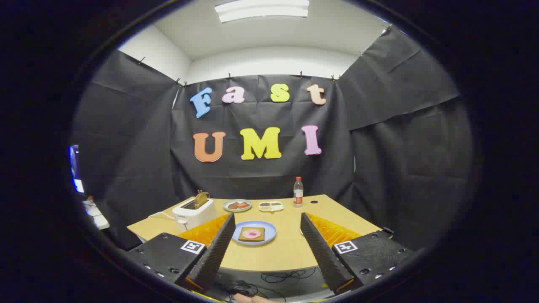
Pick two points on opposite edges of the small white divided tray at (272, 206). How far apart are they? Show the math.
Physical size: about 16.0 cm
Edges: (258, 207), (283, 205)
Size in pixels = sqrt((283 - 258)^2 + (207 - 205)^2) = 25 px
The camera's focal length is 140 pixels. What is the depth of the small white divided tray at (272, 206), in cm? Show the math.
Depth = focal length * physical size / size in pixels = 140 * 16.0 / 25 = 89.6 cm
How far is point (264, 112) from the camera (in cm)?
121.3
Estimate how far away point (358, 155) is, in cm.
106.1
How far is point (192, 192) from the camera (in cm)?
108.5
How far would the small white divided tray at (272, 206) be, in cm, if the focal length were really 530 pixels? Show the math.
Depth = focal length * physical size / size in pixels = 530 * 16.0 / 25 = 339.2 cm
